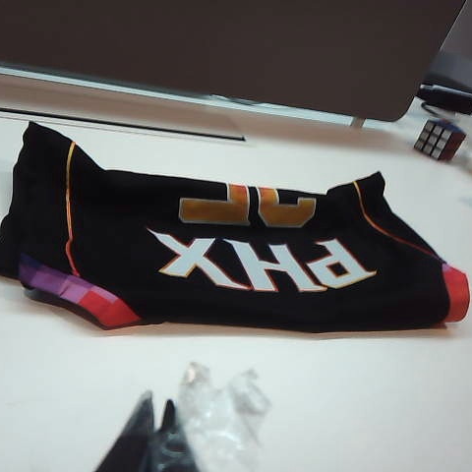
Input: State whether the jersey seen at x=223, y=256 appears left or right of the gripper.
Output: It's right for the jersey seen at x=223, y=256.
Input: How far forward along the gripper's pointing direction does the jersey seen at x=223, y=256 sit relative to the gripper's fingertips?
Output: 27.4 centimetres along the approach axis.
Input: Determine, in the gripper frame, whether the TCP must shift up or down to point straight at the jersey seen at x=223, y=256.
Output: It's down.
